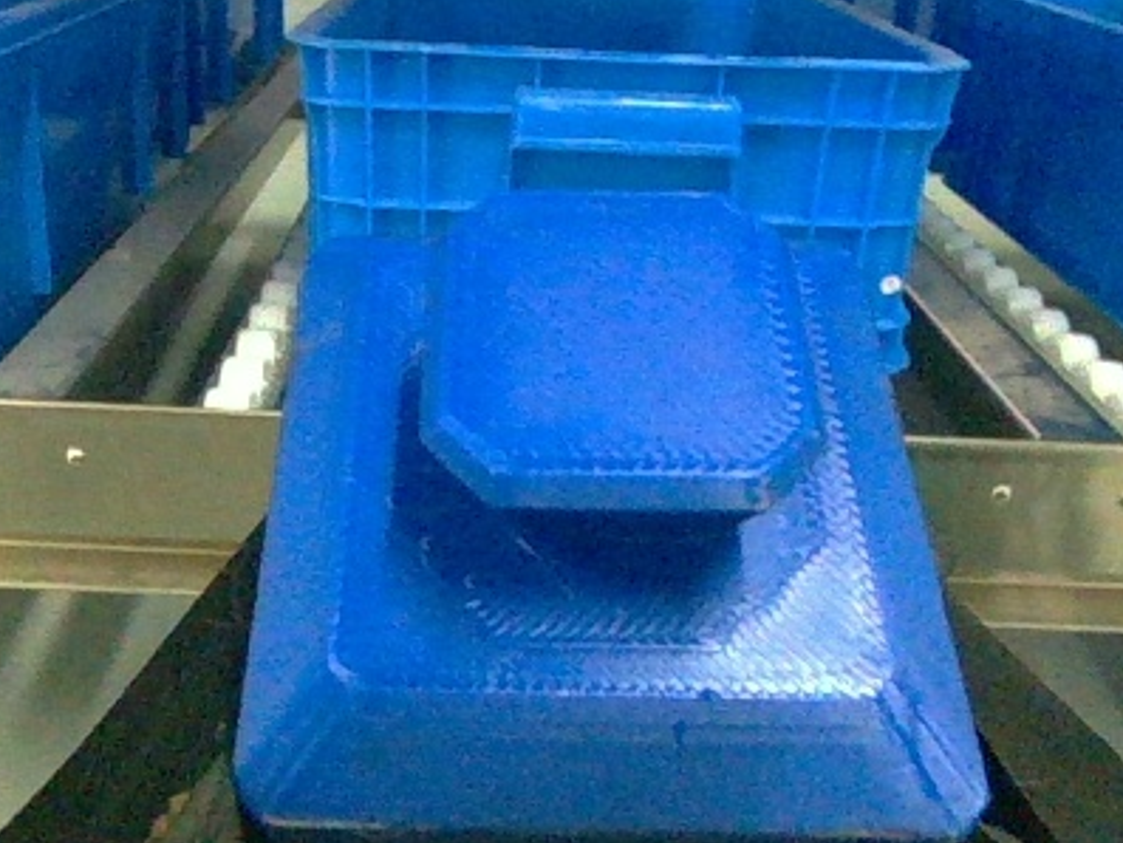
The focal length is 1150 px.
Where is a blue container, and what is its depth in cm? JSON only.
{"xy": [601, 680], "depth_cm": 6.2}
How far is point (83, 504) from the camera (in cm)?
52.1
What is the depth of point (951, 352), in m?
0.64
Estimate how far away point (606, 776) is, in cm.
6.2
